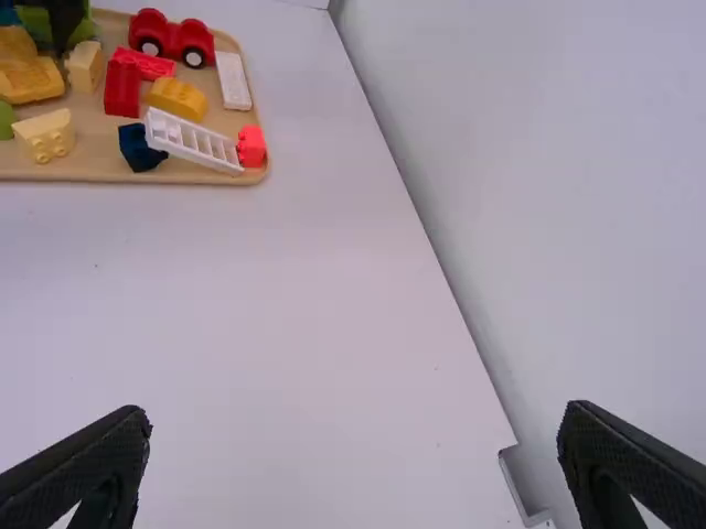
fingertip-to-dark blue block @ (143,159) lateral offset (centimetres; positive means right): -20.2
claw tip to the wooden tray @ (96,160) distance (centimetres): 42.7
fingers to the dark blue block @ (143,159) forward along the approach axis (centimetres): 34.1
